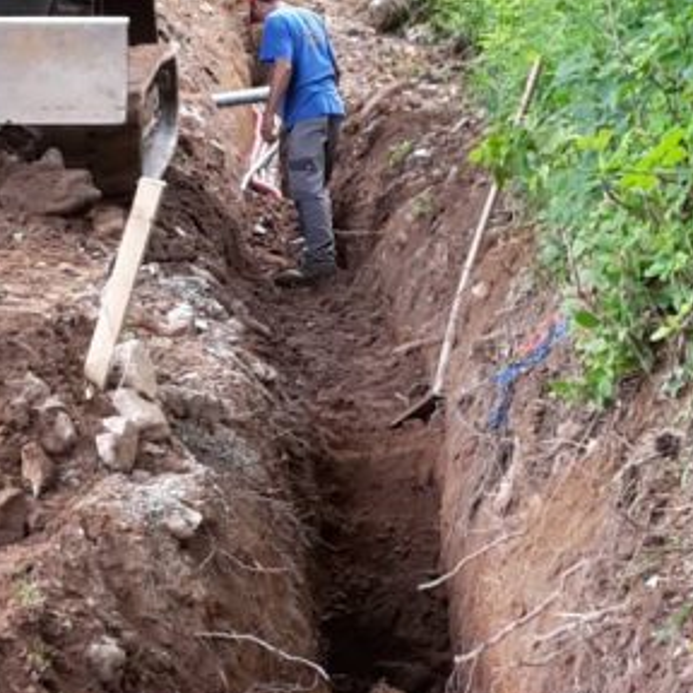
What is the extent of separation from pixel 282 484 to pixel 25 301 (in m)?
1.28

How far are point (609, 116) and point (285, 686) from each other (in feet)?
7.55

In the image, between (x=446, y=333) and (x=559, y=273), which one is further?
(x=446, y=333)

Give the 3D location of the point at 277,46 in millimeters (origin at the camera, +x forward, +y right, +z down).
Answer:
(9510, -431, -1877)

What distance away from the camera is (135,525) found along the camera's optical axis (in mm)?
4767

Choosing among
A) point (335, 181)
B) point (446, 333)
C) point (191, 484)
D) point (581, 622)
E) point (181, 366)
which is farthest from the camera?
point (335, 181)

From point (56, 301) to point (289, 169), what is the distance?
3.97 metres

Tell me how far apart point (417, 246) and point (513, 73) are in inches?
48.7

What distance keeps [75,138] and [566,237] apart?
10.1ft

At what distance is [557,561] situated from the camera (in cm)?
466

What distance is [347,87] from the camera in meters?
11.8

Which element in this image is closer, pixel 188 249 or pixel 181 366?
pixel 181 366

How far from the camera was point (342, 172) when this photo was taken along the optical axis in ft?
35.7

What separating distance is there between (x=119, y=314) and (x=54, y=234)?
151 centimetres

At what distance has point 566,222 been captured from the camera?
554 centimetres

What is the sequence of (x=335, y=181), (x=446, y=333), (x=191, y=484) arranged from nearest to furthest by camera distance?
(x=191, y=484) < (x=446, y=333) < (x=335, y=181)

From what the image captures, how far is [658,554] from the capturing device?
158 inches

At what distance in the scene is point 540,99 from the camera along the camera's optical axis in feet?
22.3

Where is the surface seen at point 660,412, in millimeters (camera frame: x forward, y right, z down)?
(4423, 901, 189)

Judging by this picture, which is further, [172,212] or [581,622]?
[172,212]

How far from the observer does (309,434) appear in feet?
23.2

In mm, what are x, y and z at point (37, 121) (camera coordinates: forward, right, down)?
(7107, -1453, -1057)

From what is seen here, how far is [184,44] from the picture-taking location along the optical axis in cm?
1340
